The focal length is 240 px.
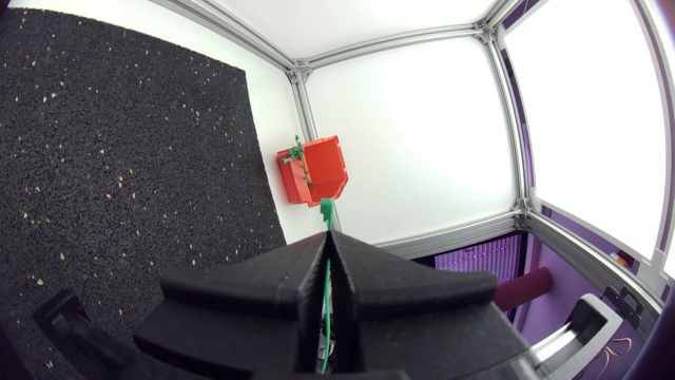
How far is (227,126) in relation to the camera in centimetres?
38.0

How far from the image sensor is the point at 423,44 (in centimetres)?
72.0

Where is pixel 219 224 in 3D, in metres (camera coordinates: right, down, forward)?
(-0.154, 0.075, 0.314)

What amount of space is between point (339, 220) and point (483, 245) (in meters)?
2.345

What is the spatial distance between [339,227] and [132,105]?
0.794m

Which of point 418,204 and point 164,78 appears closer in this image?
point 164,78

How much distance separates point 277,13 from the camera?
467mm

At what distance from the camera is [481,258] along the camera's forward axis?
230.4cm

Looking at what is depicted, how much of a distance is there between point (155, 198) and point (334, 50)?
745mm

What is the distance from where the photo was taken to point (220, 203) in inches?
12.91

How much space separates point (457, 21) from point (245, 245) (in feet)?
3.006

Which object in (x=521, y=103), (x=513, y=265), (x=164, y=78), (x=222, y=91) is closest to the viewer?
(x=164, y=78)

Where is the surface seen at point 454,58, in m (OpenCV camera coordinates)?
(0.454, -0.407, 0.702)

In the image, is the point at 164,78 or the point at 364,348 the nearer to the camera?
the point at 364,348

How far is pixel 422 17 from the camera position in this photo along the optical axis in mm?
599

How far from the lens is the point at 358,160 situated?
840 millimetres

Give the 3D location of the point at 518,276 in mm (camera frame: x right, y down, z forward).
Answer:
(2487, 1354, 2151)

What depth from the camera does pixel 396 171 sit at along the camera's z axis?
2.676ft

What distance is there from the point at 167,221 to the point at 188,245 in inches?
1.65

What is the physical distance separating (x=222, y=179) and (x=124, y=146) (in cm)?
17.1

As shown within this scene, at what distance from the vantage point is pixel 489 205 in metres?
0.750

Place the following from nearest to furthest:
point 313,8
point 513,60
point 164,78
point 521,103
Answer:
point 164,78 < point 313,8 < point 513,60 < point 521,103

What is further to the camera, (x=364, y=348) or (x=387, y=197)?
(x=387, y=197)
